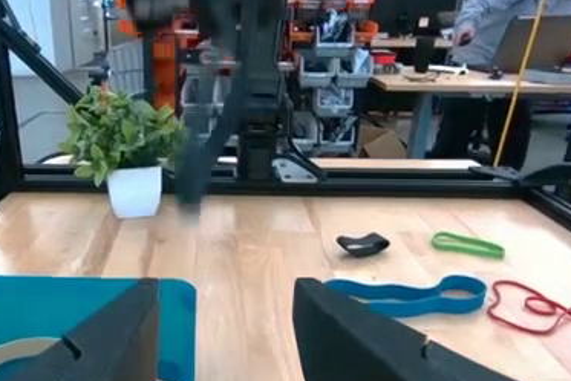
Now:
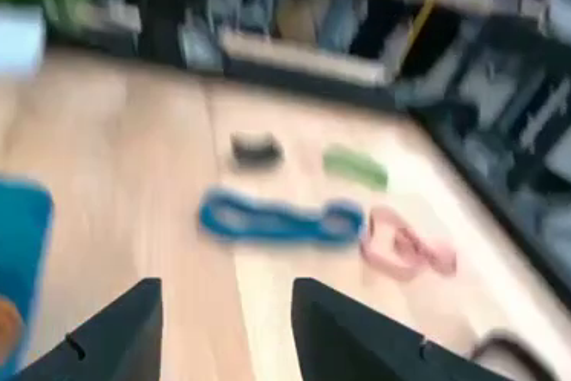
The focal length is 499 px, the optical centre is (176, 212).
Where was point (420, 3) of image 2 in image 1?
[505, 99]
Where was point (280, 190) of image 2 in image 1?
[394, 276]
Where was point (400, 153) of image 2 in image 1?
[514, 231]
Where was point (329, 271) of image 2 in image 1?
[459, 334]
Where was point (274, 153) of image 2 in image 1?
[382, 248]
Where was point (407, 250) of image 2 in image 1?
[542, 311]
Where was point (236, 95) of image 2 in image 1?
[335, 206]
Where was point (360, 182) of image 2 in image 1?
[474, 260]
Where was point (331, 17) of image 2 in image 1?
[416, 133]
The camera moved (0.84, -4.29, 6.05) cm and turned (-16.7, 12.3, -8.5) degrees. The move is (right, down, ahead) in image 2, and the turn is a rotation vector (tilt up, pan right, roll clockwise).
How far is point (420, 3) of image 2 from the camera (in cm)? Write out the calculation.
Match in image 1: (505, 99)
Lens distortion: small
With the camera's turn undone = (505, 99) rotated by (16.7, -12.3, 8.5) degrees = (414, -2)
Parallax in x = 414 − 420 = -6 px, too small to triangulate
Estimated depth ≈ 226.7 cm
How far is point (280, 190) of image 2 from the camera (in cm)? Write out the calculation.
Match in image 1: (394, 276)
Lens distortion: small
With the camera's turn undone = (394, 276) rotated by (16.7, -12.3, 8.5) degrees = (275, 152)
Parallax in y = 152 − 190 = -38 px
Pixels from centre = 152 − 212 = -60 px
Depth = (focal length × move down − pixels from centre × move ahead) / parallax = (499 × (-4.29) − (-60) × 6.05) / (-38) = (-2140.71 − (-363)) / (-38) = -1777.71 / (-38) = 46.8 cm
